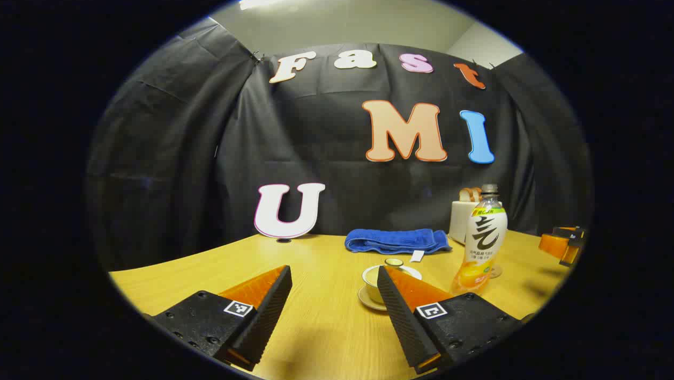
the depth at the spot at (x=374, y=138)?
The depth is 24.5 inches.
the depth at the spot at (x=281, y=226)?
The depth is 23.5 inches.
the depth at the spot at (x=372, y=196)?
The depth is 26.3 inches.
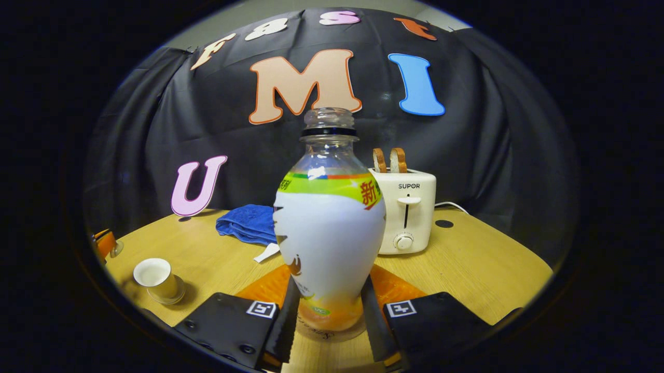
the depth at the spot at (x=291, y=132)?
The depth is 18.9 inches.
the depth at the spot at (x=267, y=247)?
The depth is 12.2 inches.
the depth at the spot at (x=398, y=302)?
The depth is 2.7 inches.
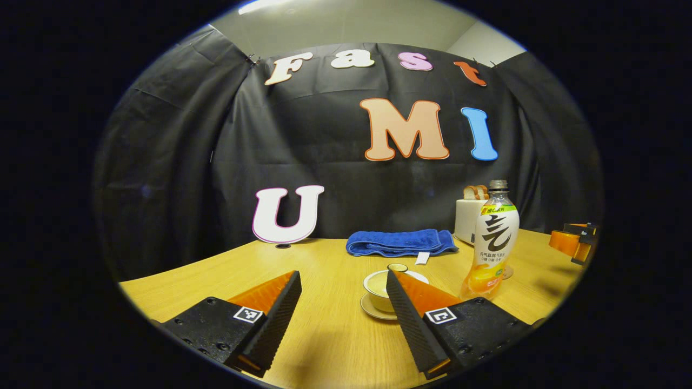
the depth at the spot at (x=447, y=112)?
The depth is 22.4 inches.
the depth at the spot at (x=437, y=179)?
The depth is 23.7 inches.
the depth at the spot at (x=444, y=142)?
The depth is 23.0 inches.
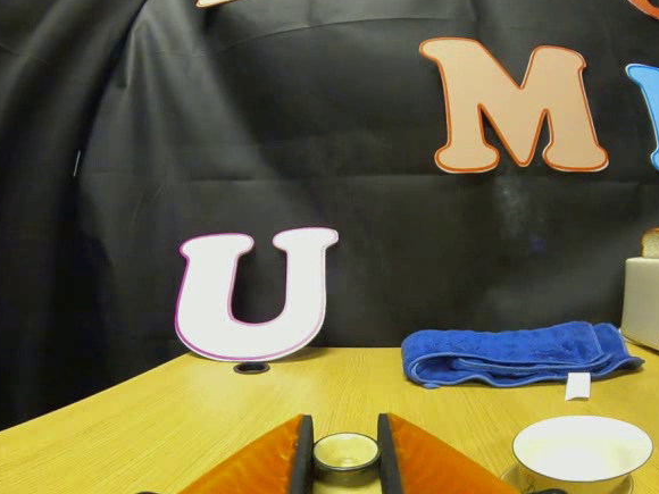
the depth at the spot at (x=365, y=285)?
The depth is 25.0 inches.
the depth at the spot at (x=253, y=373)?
The depth is 18.4 inches.
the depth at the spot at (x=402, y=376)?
The depth is 17.8 inches.
